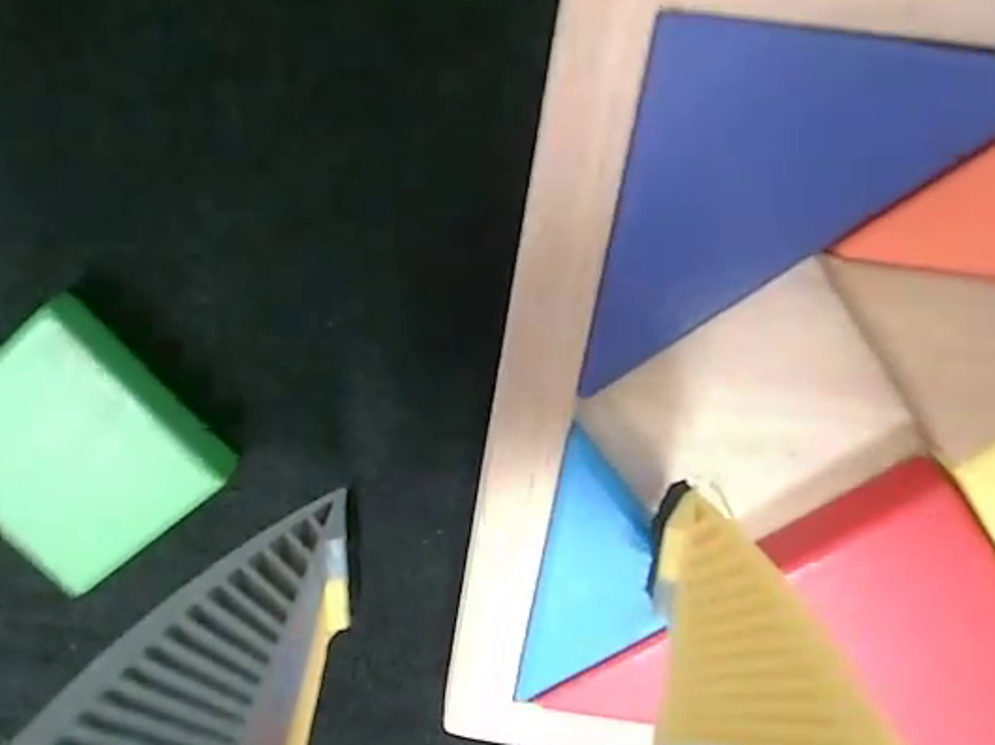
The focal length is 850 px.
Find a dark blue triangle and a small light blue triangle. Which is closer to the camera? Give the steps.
Dark blue triangle: pixel (780, 156), depth ≈ 10.3 cm
Small light blue triangle: pixel (592, 577), depth ≈ 12.9 cm
Comparison: 10.3 < 12.9
Closer: dark blue triangle
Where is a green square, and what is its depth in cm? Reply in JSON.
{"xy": [68, 443], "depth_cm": 12.5}
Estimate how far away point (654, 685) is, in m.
0.134
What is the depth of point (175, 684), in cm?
8.8
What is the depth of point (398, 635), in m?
0.144
